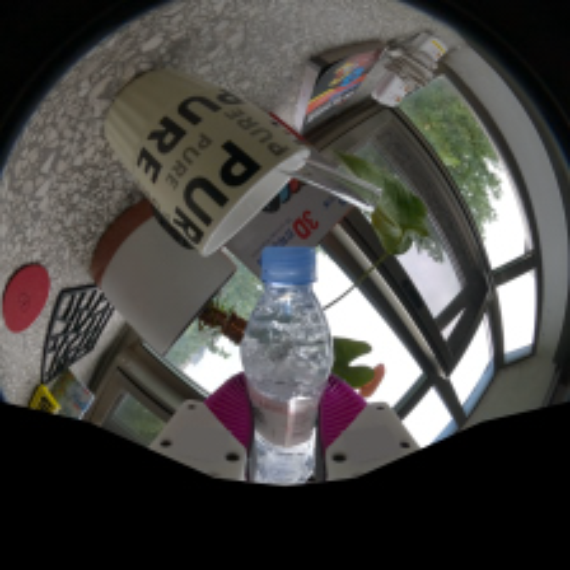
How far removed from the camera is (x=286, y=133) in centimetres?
9.2

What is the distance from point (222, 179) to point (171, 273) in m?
0.166

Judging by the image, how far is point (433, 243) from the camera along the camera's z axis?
729 millimetres

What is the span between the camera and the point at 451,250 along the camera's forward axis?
0.753 metres

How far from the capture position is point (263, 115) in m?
0.089

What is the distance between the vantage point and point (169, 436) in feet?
0.218

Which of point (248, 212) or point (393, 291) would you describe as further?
point (393, 291)

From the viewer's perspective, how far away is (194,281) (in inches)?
8.81

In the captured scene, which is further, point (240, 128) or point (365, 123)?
point (365, 123)

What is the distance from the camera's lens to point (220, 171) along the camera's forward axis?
3.14 inches

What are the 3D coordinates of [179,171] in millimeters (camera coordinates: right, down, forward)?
(-46, -49, 80)

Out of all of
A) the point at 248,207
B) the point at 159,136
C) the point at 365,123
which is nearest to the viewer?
the point at 159,136

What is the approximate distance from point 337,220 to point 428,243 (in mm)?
630

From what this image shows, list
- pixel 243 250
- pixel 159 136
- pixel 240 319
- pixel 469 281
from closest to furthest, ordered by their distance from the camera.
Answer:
pixel 159 136, pixel 243 250, pixel 240 319, pixel 469 281

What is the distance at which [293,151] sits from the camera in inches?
3.47

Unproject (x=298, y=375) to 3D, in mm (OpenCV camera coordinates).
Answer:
(6, 43, 99)

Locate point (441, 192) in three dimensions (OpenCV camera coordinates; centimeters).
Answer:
(65.0, -38.4, 69.2)

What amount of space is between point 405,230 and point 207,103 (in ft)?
1.115

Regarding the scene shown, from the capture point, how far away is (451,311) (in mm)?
794

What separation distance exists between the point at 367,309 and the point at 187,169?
29.49 inches

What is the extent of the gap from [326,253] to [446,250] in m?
0.558

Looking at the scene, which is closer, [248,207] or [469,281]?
[248,207]

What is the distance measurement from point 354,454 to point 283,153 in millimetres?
126
